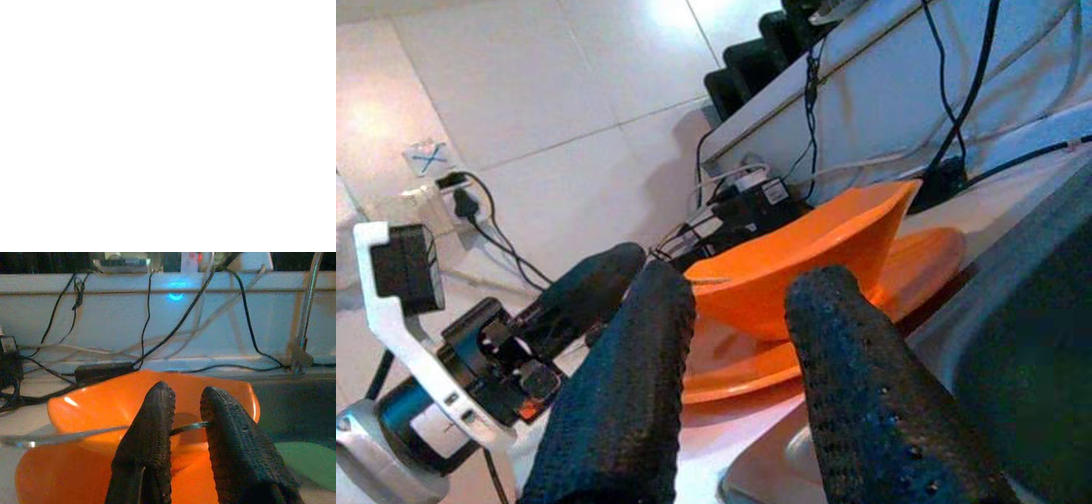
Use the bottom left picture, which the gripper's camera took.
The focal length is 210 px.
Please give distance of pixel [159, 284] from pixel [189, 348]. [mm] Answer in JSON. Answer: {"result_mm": 170}
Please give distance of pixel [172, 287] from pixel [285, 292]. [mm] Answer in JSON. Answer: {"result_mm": 283}
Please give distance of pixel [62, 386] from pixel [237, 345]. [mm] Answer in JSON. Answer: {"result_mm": 437}
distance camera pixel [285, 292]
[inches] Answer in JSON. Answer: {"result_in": 20.5}
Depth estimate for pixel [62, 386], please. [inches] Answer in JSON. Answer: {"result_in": 18.1}
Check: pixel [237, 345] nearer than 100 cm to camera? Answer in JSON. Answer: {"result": true}
